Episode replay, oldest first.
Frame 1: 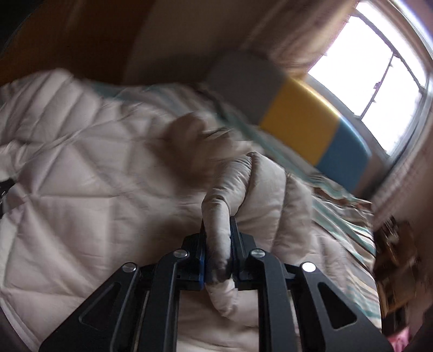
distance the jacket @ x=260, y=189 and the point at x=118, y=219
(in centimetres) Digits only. 13.1
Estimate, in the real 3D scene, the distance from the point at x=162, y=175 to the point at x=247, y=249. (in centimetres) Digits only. 14.5
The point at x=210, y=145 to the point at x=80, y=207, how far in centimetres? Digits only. 18.1
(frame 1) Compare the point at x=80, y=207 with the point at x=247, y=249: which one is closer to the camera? point at x=247, y=249
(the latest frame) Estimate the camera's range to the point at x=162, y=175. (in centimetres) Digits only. 19.5
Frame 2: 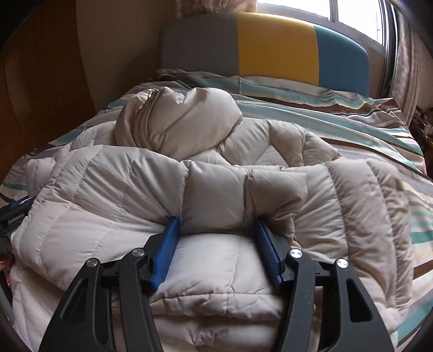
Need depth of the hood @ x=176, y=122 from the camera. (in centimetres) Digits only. 14.4
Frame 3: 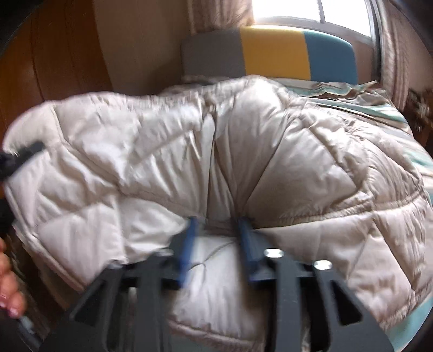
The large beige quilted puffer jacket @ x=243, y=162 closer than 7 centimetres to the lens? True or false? False.
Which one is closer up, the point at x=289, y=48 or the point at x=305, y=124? point at x=305, y=124
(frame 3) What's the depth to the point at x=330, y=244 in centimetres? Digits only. 7.8
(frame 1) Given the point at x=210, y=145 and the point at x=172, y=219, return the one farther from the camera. point at x=210, y=145
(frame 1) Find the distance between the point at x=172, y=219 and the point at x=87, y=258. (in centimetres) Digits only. 9.0
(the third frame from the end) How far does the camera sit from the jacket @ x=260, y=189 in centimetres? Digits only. 14.9
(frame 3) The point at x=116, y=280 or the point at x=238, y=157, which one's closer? point at x=116, y=280
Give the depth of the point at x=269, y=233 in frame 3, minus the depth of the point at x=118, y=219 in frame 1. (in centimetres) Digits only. -2.7
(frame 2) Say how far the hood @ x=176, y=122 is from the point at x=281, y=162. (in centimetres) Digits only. 10.4
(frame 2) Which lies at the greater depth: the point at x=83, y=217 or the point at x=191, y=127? point at x=191, y=127
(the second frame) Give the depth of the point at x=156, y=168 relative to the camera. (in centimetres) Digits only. 11.1
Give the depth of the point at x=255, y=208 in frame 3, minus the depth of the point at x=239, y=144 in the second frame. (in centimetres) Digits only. -4.9
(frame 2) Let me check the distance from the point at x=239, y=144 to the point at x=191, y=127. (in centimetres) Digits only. 5.0
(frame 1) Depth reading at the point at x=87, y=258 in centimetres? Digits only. 8.6
